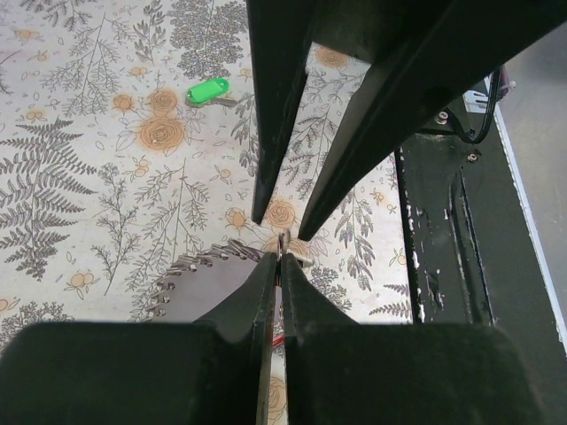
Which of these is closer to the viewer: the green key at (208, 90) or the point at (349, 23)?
Pretty sure it's the point at (349, 23).
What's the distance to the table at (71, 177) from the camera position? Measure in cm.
Estimated at 30.1 cm.
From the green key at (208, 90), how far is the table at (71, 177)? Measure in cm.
Best guess: 15.5 cm.
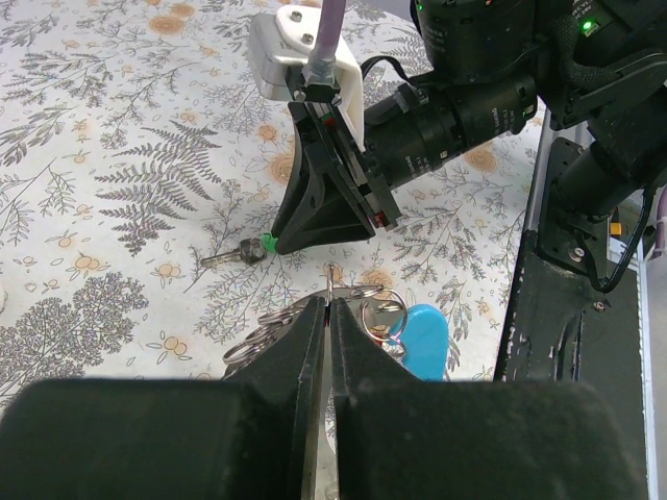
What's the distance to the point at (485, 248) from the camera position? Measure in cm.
Estimated at 39.0 cm.
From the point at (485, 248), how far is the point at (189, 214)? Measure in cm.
Best guess: 27.4 cm.
